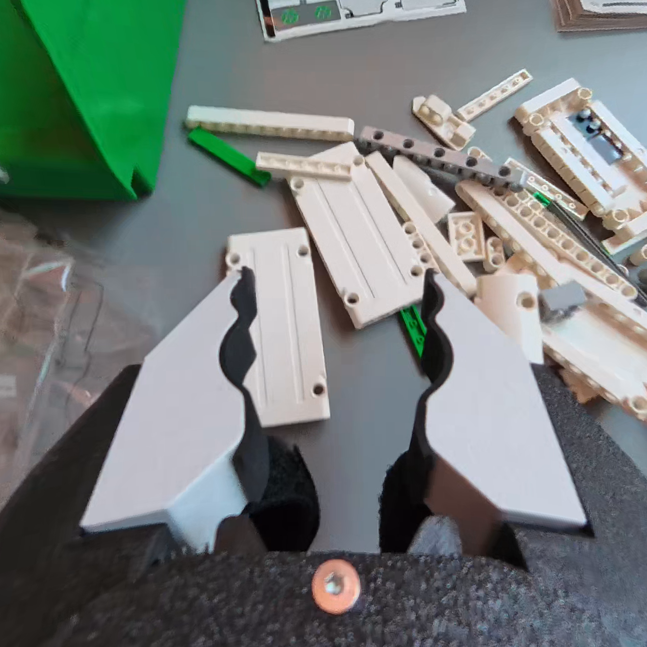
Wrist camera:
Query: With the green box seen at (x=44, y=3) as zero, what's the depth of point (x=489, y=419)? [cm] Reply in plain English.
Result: -3.1 cm.
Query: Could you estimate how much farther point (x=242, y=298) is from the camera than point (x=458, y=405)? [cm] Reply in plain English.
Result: It's 4.1 cm farther away.
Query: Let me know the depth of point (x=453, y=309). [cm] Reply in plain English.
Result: 10.9 cm, roughly.
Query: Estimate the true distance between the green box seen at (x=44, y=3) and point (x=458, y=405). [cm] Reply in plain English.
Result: 15.0 cm
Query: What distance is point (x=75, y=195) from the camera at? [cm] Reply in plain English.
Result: About 17.1 cm.
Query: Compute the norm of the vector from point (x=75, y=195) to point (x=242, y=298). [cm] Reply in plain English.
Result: It's about 10.7 cm.
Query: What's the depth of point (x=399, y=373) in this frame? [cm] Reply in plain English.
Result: That's 17.7 cm.
